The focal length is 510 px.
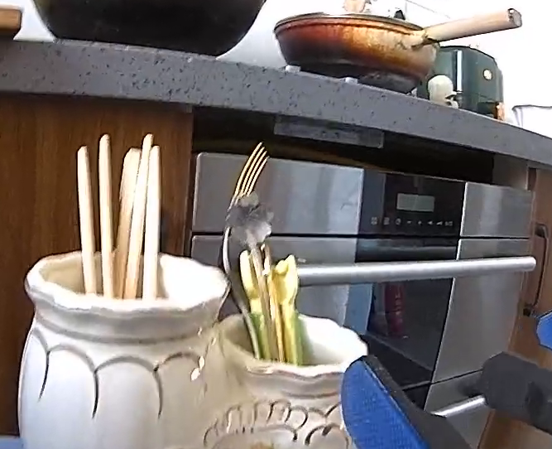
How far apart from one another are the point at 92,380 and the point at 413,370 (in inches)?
23.22

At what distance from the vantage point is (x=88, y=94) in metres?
0.379

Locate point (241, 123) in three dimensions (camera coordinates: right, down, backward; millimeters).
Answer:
(-36, -109, -545)

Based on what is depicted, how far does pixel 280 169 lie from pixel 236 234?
9.30 inches

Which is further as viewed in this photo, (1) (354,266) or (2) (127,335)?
(1) (354,266)

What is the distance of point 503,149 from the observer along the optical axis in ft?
2.187

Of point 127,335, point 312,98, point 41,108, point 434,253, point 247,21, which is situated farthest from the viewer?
point 247,21

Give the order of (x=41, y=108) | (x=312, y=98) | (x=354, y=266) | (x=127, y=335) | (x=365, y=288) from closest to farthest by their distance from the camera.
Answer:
(x=127, y=335) < (x=41, y=108) < (x=312, y=98) < (x=354, y=266) < (x=365, y=288)

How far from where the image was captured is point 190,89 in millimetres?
422

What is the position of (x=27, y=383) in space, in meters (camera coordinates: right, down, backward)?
(-0.097, 0.066, -0.181)

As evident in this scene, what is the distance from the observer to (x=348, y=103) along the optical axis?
1.677 feet

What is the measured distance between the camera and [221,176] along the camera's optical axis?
0.481 meters

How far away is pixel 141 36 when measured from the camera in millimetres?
623

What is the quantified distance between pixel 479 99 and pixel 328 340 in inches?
43.99

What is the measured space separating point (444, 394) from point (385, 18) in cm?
60.3

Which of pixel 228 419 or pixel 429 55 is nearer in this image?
pixel 228 419

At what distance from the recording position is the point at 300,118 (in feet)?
1.590

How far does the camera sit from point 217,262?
492mm

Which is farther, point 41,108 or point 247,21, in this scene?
point 247,21

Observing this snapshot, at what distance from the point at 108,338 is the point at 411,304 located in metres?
0.537

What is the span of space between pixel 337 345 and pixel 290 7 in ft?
3.431

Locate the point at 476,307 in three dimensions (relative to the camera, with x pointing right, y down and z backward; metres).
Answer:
(0.311, 0.121, -0.730)

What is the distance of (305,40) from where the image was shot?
0.864m
